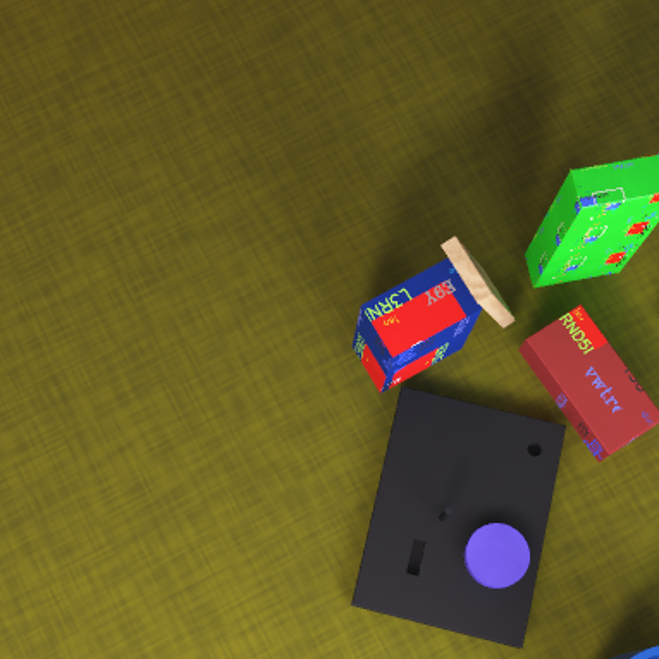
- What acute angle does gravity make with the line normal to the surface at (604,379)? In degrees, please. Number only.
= 0
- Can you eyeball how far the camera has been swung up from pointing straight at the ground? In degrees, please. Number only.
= 16
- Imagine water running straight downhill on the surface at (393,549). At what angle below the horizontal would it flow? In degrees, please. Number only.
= 0
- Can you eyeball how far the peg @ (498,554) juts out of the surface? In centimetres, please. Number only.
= 1
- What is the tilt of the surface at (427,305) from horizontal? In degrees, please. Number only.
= 0
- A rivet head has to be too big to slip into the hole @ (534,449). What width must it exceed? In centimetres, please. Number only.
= 1
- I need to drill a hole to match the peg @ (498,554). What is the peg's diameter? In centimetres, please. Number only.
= 4
